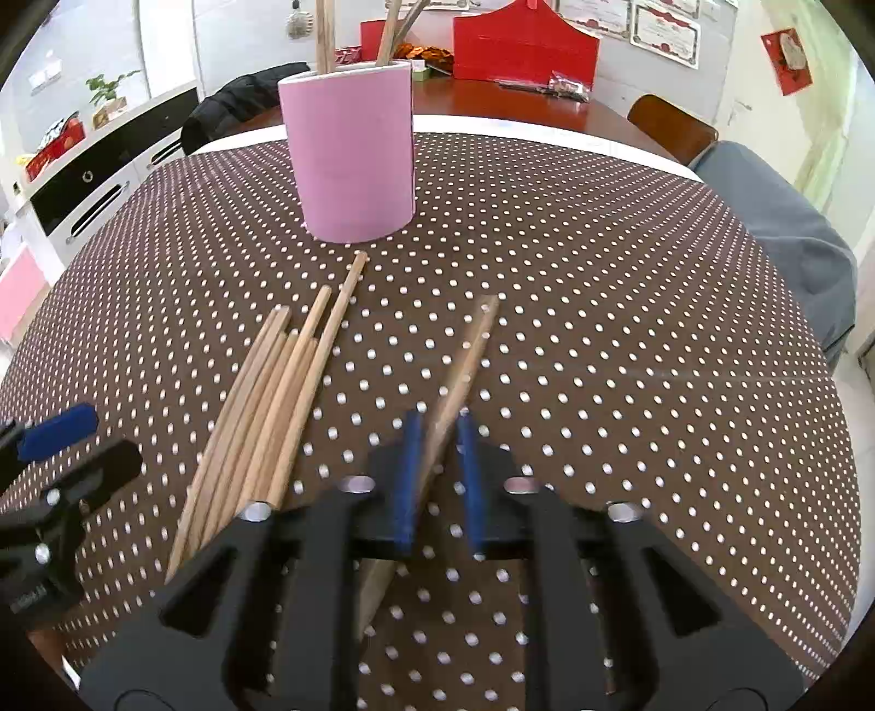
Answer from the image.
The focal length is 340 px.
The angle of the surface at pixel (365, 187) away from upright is 0°.
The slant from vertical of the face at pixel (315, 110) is 2°.
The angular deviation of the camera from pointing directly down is 36°.
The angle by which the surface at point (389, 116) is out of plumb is 1°.
